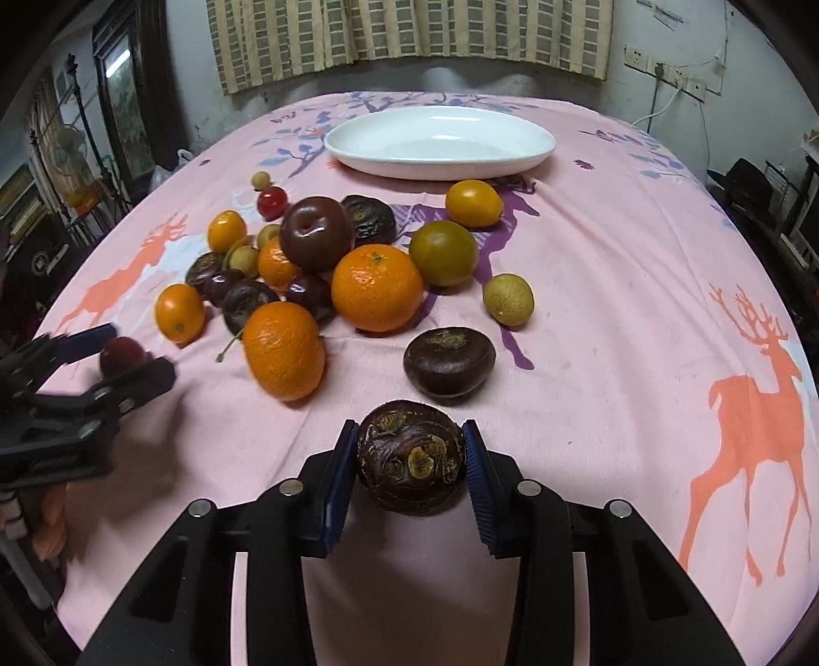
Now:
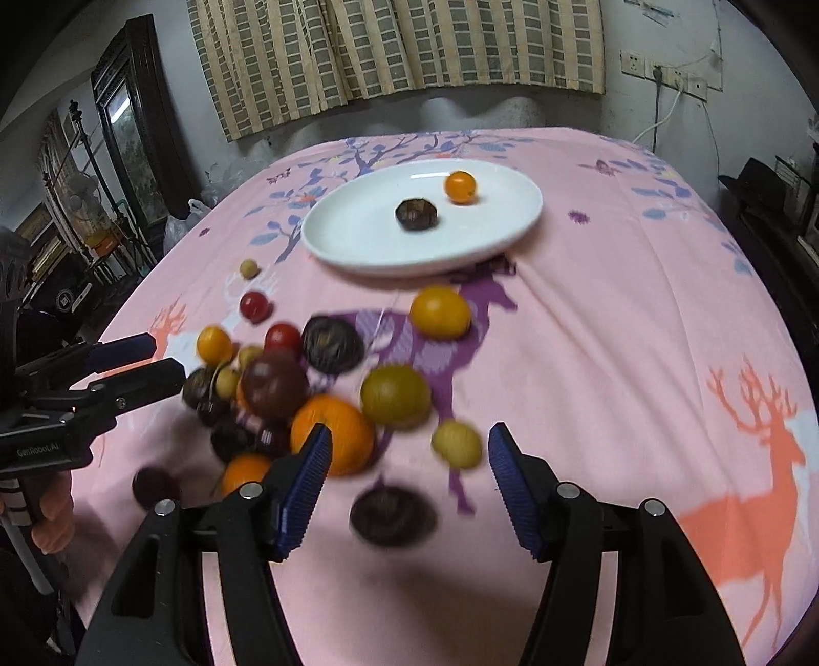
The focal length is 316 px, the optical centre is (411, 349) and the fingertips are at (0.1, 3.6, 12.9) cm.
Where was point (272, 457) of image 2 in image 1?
[307, 307]
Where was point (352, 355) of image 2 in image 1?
[389, 230]
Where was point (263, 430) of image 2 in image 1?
[293, 284]
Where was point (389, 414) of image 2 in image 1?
[440, 266]
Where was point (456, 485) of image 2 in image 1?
[510, 340]
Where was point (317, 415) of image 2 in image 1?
[369, 253]
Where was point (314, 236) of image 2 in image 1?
[339, 144]
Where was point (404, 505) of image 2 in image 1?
[472, 337]
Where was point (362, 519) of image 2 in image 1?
[422, 356]
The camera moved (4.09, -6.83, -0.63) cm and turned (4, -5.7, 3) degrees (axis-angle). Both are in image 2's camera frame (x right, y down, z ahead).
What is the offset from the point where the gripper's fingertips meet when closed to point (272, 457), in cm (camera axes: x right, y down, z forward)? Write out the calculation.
Match in image 1: (307, 307)
Lens distortion: too large to triangulate
Depth by eye ~ 16.2 cm
Right of the camera ~ -8.0 cm
Down from the camera ~ 6.3 cm
From the fingertips = (right, down, depth) - fingertips = (-8.0, 6.3, 16.2) - (0.1, 3.6, 12.9) = (-8.1, 2.7, 3.3) cm
Between the fingers? no
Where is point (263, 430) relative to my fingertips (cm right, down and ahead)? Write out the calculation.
Match in image 1: (293, 284)
Lens distortion: too large to triangulate
Depth by eye ~ 16.5 cm
Right of the camera ~ -8.6 cm
Down from the camera ~ 4.7 cm
From the fingertips = (right, down, depth) - fingertips = (-8.6, 4.7, 16.5) - (0.1, 3.6, 12.9) = (-8.7, 1.1, 3.6) cm
Between the fingers? no
